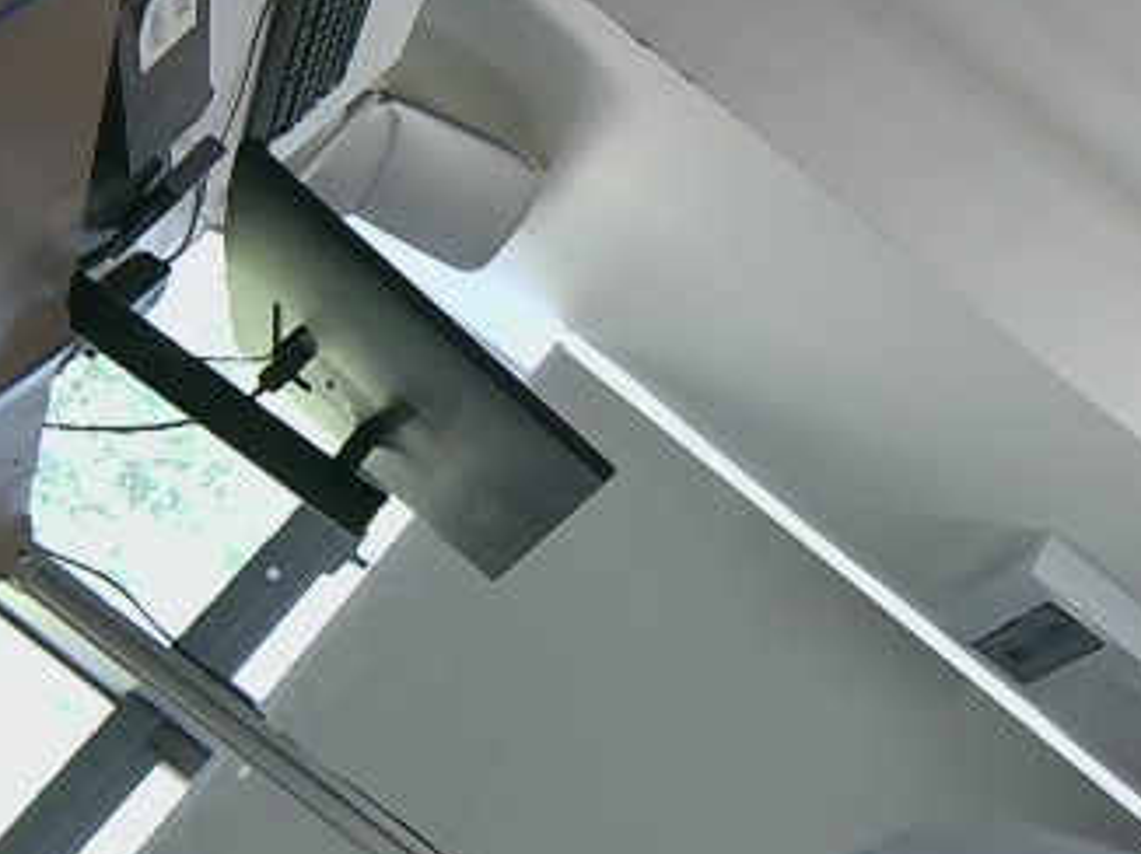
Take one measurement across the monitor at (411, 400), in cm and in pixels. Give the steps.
Real size ≈ 31.3 cm
Edge pixels: (224, 233), (553, 527)
Size in the image = √((553 − 224)² + (527 − 233)²) = 441 px
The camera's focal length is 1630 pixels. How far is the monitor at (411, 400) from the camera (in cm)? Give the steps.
Distance from the camera = focal length × real size ÷ size in the image = 1630 × 31.3 ÷ 441 = 115.7 cm
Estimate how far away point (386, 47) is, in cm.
174.4
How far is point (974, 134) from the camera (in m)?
2.525
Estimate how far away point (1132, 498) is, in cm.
250.6
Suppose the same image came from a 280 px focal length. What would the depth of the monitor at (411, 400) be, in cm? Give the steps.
Distance from the camera = focal length × real size ÷ size in the image = 280 × 31.3 ÷ 441 = 19.9 cm
